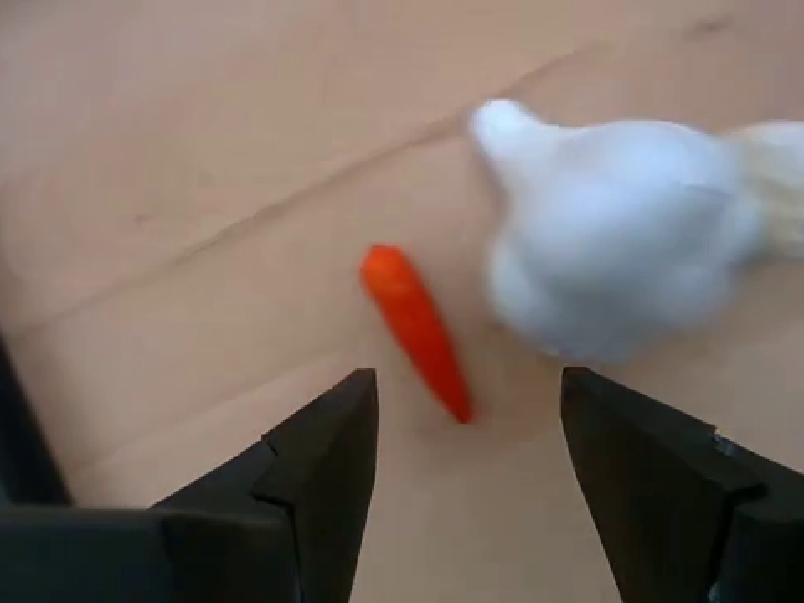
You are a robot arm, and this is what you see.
Prompt: distance camera the small red pepper near x=416, y=329
Answer in cm.
Response: I'd say 14.7 centimetres.

Prompt: Lateral shift needed to align the end effector with the small red pepper near x=416, y=329 in cm?
Response: It comes to 1.0 centimetres to the left.

